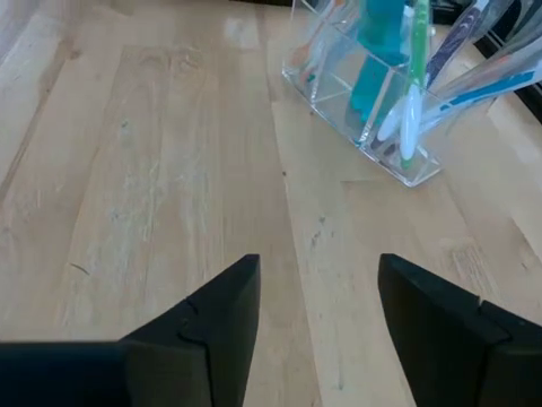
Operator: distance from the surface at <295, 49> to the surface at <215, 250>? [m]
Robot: 0.280 meters
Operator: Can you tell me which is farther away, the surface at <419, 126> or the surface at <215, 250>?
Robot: the surface at <419, 126>
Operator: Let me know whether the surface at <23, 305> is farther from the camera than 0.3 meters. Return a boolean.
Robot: false
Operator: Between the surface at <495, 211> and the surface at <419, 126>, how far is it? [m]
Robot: 0.099 meters
